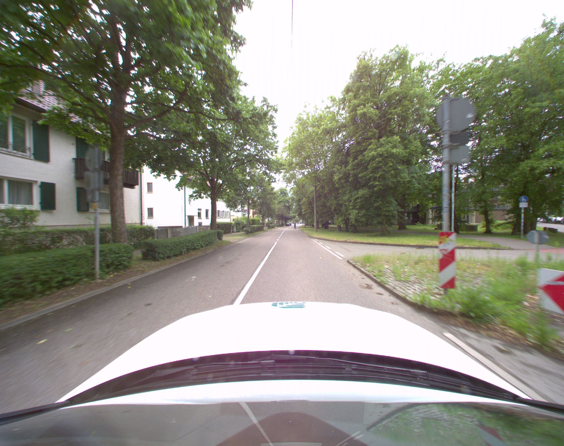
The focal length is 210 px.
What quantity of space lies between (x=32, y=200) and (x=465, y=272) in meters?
17.7

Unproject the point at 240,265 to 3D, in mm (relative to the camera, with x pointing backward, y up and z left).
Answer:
(-7801, -1581, 1662)

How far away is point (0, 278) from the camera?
350 centimetres

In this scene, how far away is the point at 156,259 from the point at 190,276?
8.60 ft

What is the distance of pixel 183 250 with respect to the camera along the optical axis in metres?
9.37

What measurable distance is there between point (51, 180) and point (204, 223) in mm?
18297

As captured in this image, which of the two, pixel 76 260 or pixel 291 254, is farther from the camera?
pixel 291 254

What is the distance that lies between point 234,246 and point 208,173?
5263mm

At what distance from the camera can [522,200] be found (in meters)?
13.9

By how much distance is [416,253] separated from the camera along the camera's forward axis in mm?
10029

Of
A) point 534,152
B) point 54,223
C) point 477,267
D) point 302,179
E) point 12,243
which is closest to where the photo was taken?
point 477,267

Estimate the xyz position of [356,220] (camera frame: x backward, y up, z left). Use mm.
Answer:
(-18664, 136, -6226)

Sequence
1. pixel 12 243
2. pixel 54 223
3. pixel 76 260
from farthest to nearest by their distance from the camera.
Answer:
pixel 54 223 → pixel 12 243 → pixel 76 260

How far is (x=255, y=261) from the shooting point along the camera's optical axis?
27.5 feet

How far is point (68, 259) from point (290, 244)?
39.1ft

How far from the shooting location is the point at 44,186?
10.4m

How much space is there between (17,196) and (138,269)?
872 centimetres

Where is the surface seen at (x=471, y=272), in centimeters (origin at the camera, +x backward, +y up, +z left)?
(-539, -128, -473)

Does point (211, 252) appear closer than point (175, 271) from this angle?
No

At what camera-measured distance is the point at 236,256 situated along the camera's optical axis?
9895 millimetres

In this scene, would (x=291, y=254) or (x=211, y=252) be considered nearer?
(x=291, y=254)

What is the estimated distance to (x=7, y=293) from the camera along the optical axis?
11.9 feet

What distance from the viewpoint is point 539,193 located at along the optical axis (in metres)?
14.3
